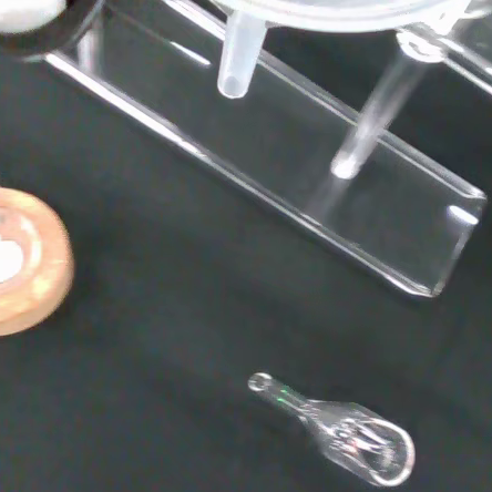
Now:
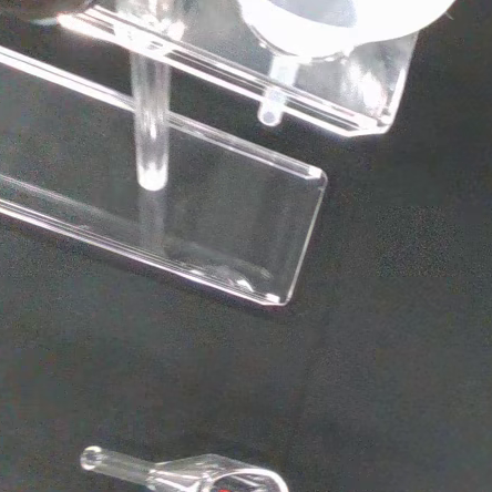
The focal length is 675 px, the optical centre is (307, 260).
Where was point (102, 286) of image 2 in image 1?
[286, 246]
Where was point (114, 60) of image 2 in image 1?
[325, 66]
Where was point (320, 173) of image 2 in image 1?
[481, 195]
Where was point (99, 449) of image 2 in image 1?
[267, 376]
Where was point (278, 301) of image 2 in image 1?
[425, 294]
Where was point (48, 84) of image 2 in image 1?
[271, 75]
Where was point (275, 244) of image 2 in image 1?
[430, 245]
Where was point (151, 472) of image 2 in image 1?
[304, 406]
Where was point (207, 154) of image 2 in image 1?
[387, 159]
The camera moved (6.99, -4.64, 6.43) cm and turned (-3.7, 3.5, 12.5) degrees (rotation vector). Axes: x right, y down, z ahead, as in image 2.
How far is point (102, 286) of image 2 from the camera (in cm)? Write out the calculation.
Same point in image 1: (286, 246)
Lens distortion: small
With the camera's turn undone = (286, 246) rotated by (3.7, -3.5, -12.5) degrees = (237, 212)
Parallax in x = 237 - 102 = 135 px
Pixels from centre = 237 - 307 = -70 px
Depth = (focal length * move right - pixels from centre * move ahead) / parallax = (675 * 6.99 - (-70) * 6.43) / 135 = (4718.25 - (-450.1)) / 135 = 5168.35 / 135 = 38.3 cm
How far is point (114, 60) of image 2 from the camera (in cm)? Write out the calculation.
Same point in image 1: (325, 66)
Lens distortion: small
With the camera's turn undone = (325, 66) rotated by (3.7, -3.5, -12.5) degrees = (236, 23)
Parallax in x = 236 - 114 = 122 px
Pixels from centre = 236 - 307 = -71 px
Depth = (focal length * move right - pixels from centre * move ahead) / parallax = (675 * 6.99 - (-71) * 6.43) / 122 = (4718.25 - (-456.53)) / 122 = 5174.78 / 122 = 42.4 cm
